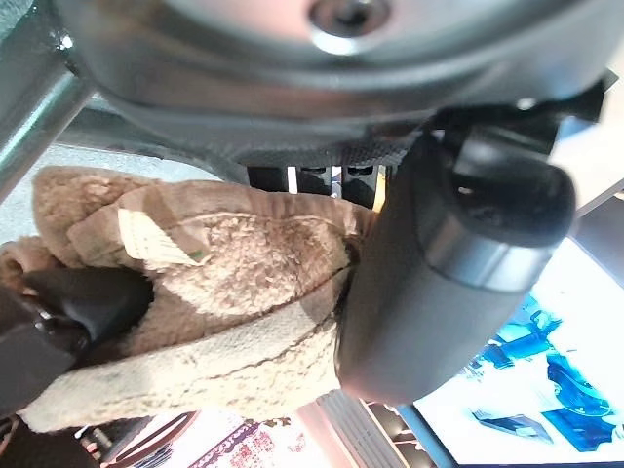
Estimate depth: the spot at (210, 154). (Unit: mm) about 73 mm
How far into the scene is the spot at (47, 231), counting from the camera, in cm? about 8.2 cm
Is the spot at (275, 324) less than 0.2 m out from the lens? yes
